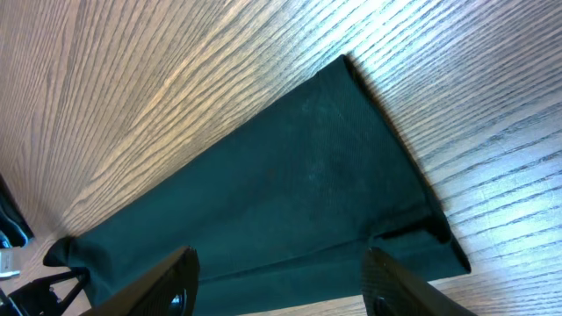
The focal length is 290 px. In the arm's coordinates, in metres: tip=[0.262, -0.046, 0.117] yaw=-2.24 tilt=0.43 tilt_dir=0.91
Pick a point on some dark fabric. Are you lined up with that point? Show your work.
Dark fabric: at (305, 190)
Spot straight below the gripper: (350, 145)
Error right in the picture ≈ -0.031 m
Error up in the picture ≈ -0.045 m
Picture right, in the arm's axes = (cos(yaw), sin(yaw)) = (cos(-2.24), sin(-2.24)) = (-0.620, -0.784)
Picture up, in the arm's axes = (-sin(yaw), cos(yaw)) = (0.784, -0.620)
Move = error right × picture right + error up × picture up = -0.031 × (-0.620, -0.784) + (-0.045) × (0.784, -0.620) = (-0.016, 0.052) m
Target = tip + move = (0.262, -0.046) + (-0.016, 0.052) = (0.246, 0.006) m
Length of the move = √((-0.016)² + 0.052²) = 0.054 m
Lined up (within 0.02 m)? 0.054 ≥ 0.02, so no
